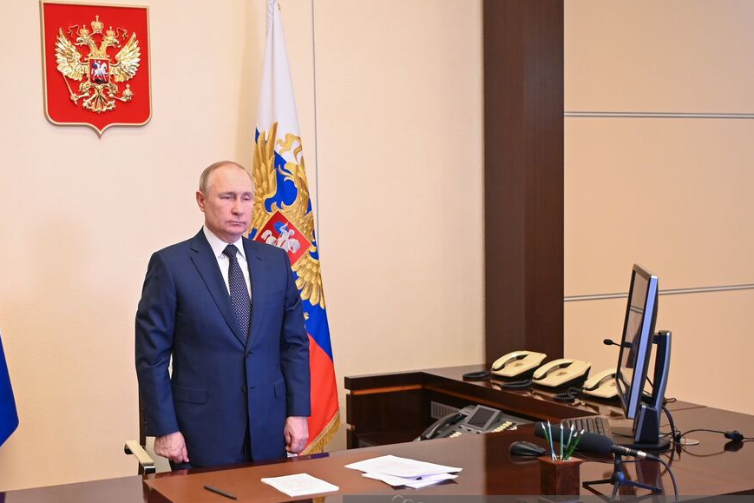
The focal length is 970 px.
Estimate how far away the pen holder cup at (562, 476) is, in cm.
219.3
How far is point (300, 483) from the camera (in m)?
2.451
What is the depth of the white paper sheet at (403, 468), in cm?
261.9
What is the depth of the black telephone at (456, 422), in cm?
381.1
